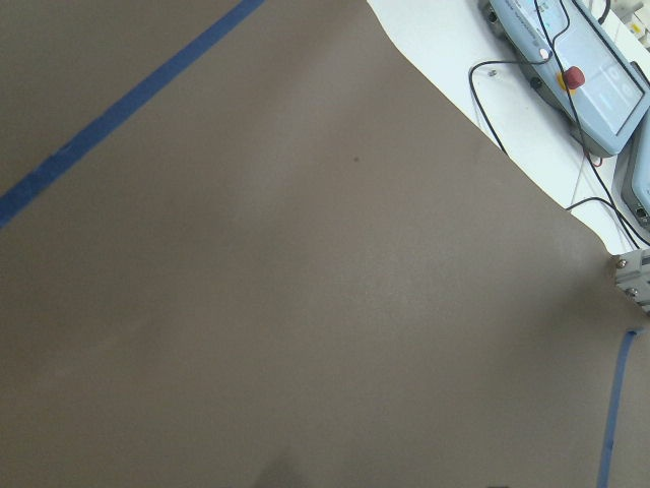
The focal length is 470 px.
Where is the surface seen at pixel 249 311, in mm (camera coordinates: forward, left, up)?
(253, 41, -35)

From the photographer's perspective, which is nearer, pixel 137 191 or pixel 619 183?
pixel 137 191

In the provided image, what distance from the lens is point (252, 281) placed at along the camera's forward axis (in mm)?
259

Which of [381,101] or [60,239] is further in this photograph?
[381,101]

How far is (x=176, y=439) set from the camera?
0.712 feet

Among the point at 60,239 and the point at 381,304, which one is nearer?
the point at 60,239

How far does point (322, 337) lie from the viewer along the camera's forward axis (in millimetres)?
268

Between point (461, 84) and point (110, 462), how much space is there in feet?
1.794

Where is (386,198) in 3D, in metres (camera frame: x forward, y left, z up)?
(0.324, -0.042, 0.033)

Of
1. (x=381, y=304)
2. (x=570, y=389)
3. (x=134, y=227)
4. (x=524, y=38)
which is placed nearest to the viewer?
(x=134, y=227)

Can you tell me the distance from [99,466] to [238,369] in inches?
2.85

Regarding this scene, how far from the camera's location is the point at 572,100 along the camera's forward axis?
0.640 meters

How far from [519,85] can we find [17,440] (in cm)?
66.8

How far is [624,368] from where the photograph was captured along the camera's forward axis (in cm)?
38.8

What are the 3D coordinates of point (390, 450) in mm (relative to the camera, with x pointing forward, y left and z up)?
(266, -37, -115)

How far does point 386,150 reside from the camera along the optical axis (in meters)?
0.339

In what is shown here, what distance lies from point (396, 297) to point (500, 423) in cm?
10.8

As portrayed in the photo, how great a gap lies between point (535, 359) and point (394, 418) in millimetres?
134

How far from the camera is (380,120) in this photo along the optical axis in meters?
0.346

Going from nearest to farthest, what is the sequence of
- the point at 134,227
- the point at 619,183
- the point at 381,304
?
1. the point at 134,227
2. the point at 381,304
3. the point at 619,183

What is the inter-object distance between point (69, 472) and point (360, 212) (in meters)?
0.208

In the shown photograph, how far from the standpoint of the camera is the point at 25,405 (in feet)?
0.638

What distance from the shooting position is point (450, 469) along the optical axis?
0.280 metres
